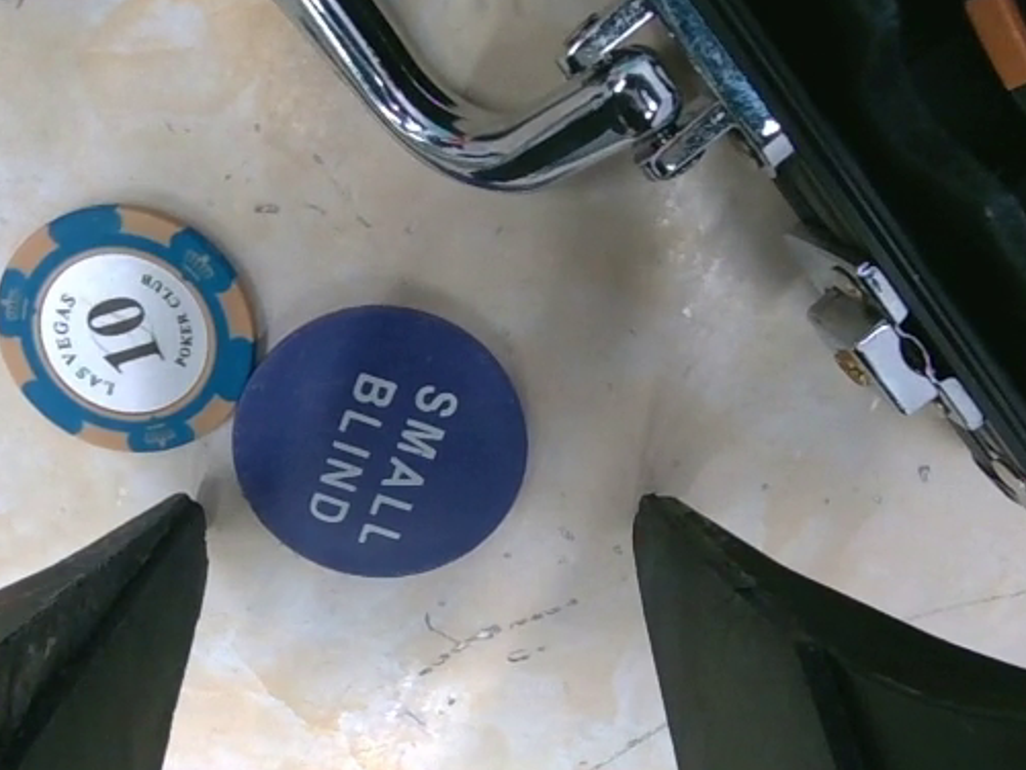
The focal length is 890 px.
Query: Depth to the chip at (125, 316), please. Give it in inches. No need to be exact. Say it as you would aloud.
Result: five inches
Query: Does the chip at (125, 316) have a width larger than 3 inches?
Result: no
